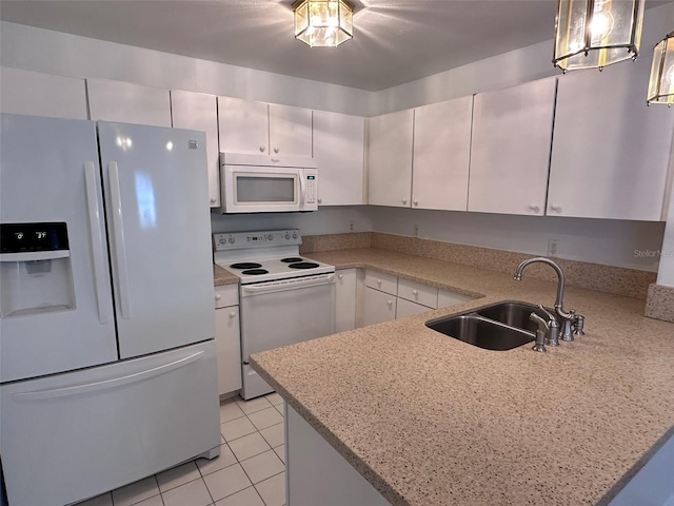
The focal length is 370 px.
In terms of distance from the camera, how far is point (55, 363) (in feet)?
5.13

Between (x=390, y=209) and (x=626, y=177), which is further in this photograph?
(x=390, y=209)

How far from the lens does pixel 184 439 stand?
6.32 feet

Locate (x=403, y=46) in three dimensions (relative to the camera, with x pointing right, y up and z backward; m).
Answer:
(0.44, 1.36, -2.43)

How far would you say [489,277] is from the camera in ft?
8.24

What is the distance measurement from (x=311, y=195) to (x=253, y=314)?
1027 mm

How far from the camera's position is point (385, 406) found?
0.98m

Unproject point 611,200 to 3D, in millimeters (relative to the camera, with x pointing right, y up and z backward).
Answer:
(1362, 259, -1832)

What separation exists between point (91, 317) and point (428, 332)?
1447 millimetres

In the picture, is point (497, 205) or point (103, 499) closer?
point (103, 499)

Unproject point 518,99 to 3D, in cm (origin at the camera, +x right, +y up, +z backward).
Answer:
(106, 90, -216)

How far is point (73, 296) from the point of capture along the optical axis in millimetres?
1576

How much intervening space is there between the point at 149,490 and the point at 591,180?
107 inches

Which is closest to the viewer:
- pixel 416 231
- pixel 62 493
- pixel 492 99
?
pixel 62 493

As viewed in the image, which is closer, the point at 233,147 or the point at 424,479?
the point at 424,479

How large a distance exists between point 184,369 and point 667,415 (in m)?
1.90

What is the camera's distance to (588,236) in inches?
88.0

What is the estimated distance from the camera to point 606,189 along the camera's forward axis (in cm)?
184

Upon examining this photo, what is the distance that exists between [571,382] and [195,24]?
2.49m

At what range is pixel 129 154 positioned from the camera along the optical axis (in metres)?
1.63

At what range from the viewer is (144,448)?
1.81m

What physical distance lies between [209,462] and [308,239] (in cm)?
191

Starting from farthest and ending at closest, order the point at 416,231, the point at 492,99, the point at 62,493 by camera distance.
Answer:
the point at 416,231
the point at 492,99
the point at 62,493
